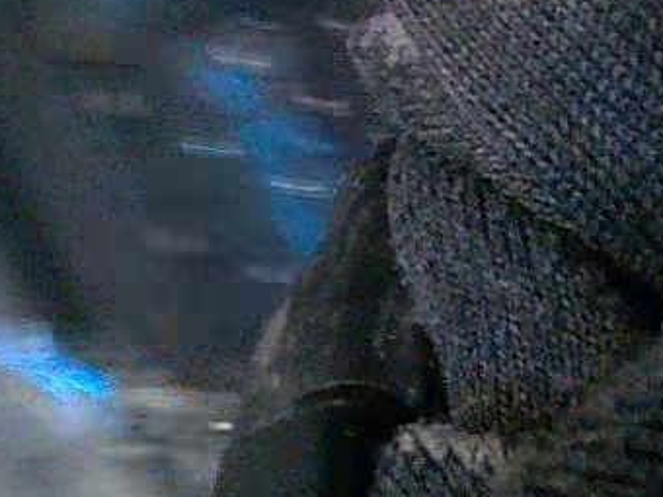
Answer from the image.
Question: What is the distance between the camera and the knit garment near x=580, y=53? (in centimetres) Answer in a sentence.
Answer: Along the camera's viewing axis, the knit garment near x=580, y=53 is 5.2 centimetres out.

